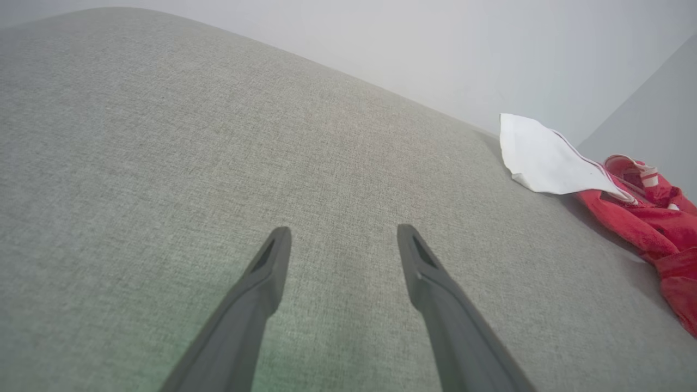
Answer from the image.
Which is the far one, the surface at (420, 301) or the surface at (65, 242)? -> surface at (65, 242)
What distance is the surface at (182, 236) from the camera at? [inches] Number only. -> 5.2
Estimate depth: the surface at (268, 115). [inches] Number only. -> 8.5
